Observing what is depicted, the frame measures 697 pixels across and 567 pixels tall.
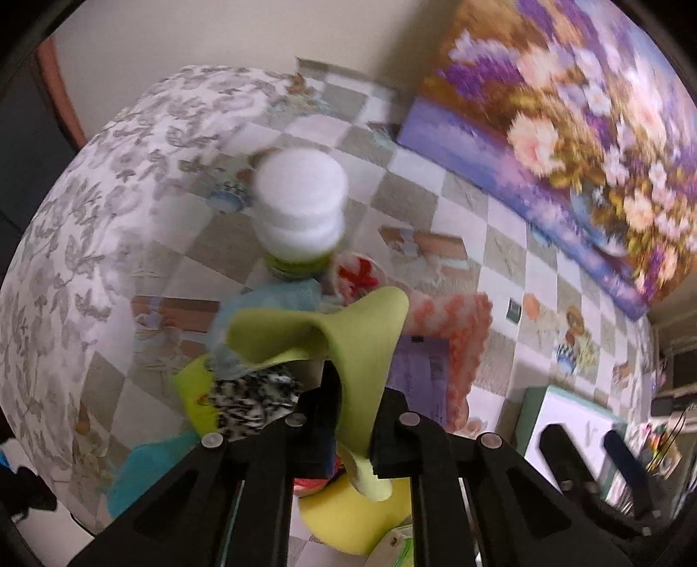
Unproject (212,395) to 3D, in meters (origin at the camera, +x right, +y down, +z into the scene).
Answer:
(-0.078, 0.056, 0.134)

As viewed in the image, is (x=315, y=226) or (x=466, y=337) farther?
(x=466, y=337)

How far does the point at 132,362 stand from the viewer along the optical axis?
0.555ft

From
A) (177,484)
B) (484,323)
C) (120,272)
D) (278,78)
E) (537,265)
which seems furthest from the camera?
(278,78)

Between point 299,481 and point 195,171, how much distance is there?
0.977 feet

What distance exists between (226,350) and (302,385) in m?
0.059

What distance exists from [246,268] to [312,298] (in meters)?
0.082

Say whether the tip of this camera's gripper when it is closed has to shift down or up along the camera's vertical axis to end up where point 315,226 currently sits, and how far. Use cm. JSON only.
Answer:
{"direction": "up", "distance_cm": 7.3}

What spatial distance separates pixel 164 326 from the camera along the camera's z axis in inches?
7.26

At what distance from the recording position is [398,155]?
0.282 meters

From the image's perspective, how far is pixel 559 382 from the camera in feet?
0.763

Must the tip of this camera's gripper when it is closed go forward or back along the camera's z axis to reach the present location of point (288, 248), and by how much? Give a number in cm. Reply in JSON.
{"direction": "forward", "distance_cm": 2.2}

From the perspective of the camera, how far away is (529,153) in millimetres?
225

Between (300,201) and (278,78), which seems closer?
(300,201)

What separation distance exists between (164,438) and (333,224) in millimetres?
210

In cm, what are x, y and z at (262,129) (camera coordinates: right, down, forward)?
(-10.1, -20.4, 26.2)

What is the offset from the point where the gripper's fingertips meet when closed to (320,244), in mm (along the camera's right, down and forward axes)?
(-15, -68, 25)

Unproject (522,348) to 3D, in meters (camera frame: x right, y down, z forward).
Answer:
(0.185, 0.052, 0.235)

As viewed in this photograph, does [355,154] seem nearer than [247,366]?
No

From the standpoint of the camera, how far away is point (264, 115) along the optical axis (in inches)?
10.65

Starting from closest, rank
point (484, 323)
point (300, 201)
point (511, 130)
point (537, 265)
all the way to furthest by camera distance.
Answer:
point (300, 201) < point (484, 323) < point (511, 130) < point (537, 265)

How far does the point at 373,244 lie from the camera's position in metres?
0.238

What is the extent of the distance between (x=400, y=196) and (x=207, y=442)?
10.51 inches

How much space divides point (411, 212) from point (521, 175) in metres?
0.161

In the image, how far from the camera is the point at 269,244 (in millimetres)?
154

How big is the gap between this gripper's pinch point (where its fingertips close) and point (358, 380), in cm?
4.5

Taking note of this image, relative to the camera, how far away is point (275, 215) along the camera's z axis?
4.95 inches
